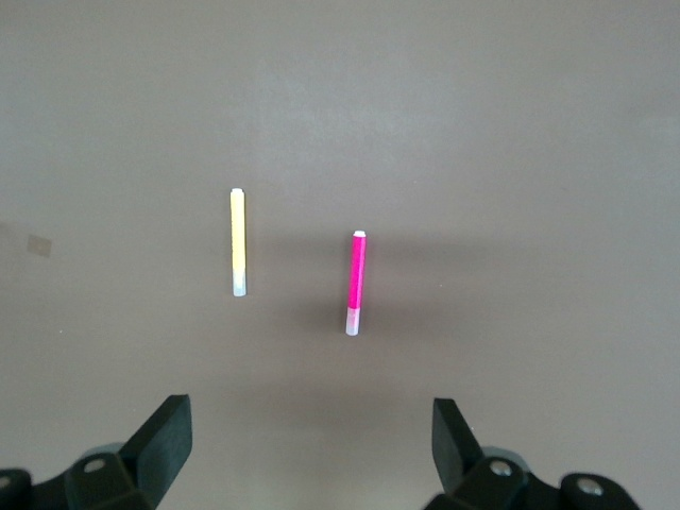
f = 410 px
The distance between the lens and the yellow pen at (238, 240) is 0.506m.
The scene depth at point (545, 135) is 0.482m.
In this image, the depth of the magenta pen at (356, 279) is roughly 0.510m.
Between the yellow pen at (238, 240) and the magenta pen at (356, 279), the distance is 0.153m.
Point (108, 37) appears at a camera distance of 0.471m.
A straight line from point (413, 447) to point (409, 304) would be 0.206m long.
The scene depth at point (409, 304) is 0.525m.
